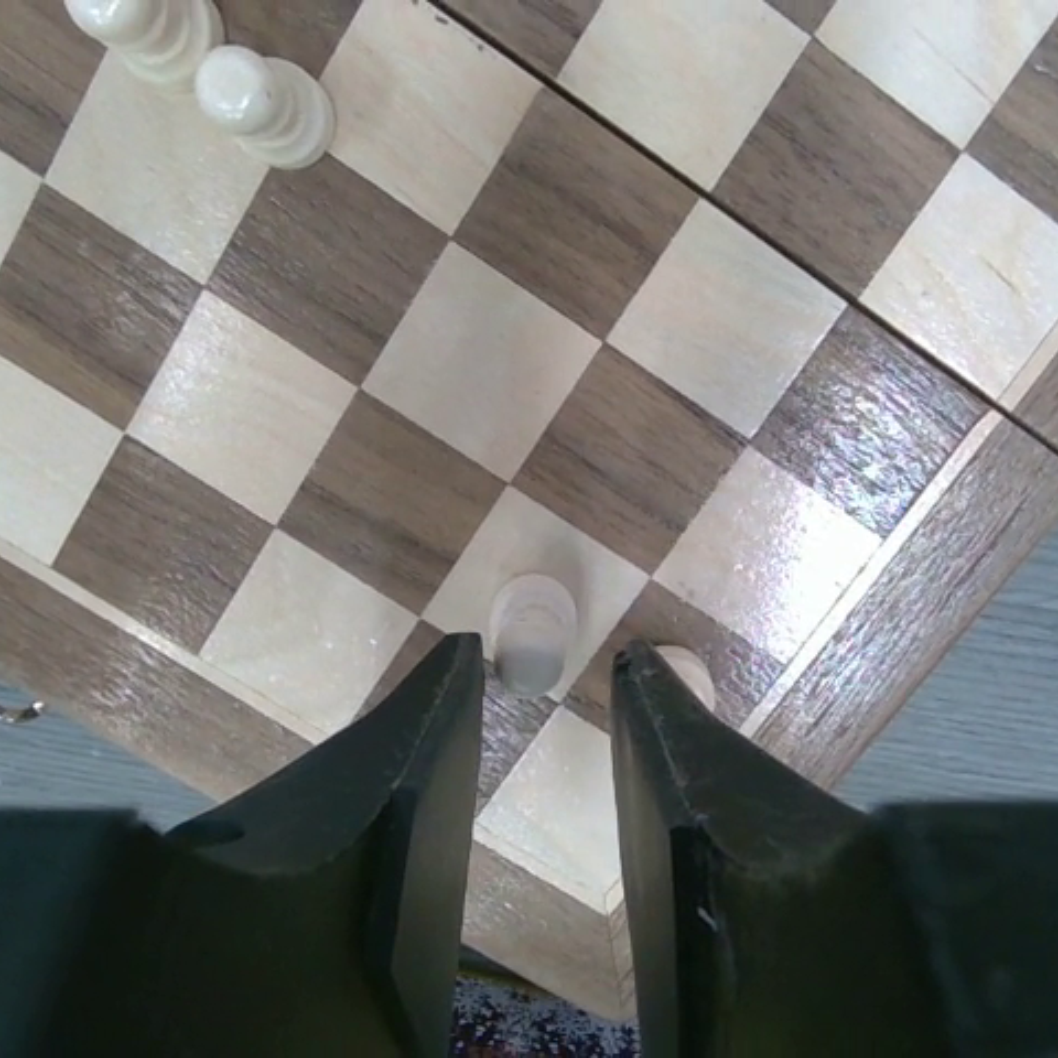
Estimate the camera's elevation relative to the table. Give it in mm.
About 191 mm

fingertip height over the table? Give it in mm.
About 51 mm

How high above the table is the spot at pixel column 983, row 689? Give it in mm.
About 0 mm

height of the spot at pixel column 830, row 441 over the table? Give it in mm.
About 26 mm

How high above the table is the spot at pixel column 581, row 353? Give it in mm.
About 25 mm

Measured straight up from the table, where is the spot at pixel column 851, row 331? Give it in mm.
About 26 mm

